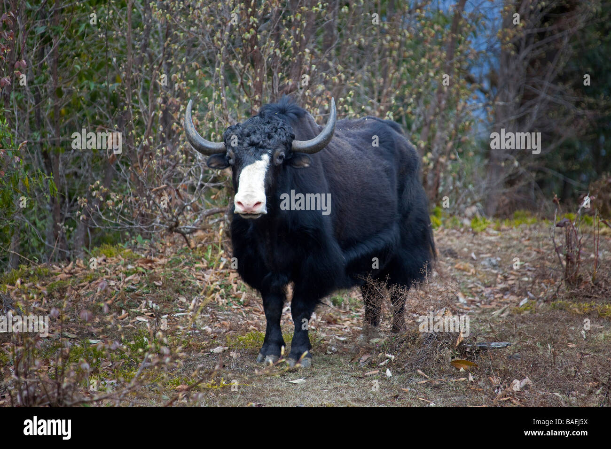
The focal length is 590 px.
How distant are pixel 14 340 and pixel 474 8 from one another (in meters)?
11.2

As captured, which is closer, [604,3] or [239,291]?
[239,291]

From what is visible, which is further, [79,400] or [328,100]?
[328,100]

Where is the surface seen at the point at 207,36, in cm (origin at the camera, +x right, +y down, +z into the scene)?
(-134, -259, 813)

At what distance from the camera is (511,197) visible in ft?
47.6

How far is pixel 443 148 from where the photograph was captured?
13633 millimetres

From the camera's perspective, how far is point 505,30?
1244 cm

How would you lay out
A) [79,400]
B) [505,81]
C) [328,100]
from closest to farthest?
[79,400]
[328,100]
[505,81]

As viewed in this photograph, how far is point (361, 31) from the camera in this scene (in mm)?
10234

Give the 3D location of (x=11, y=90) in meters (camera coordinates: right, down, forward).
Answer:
(-3.91, -1.79, 7.86)

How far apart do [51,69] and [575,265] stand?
796 cm

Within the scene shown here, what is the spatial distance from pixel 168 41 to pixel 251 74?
1239mm

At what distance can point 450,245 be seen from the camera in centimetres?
1012

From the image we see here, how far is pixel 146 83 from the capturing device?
959 cm

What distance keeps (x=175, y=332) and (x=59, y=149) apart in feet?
14.7

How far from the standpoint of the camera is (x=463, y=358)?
5.28 m

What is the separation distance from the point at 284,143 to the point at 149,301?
286 cm

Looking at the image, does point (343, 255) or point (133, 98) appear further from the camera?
point (133, 98)

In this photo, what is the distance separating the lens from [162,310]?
6.77 metres

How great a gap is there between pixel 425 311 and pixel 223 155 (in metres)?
2.44

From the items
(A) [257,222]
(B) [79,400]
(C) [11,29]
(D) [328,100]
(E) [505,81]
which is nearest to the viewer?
(B) [79,400]

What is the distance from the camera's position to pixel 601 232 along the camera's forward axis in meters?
10.4

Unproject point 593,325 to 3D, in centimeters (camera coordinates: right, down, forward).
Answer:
(313, 110, 641)
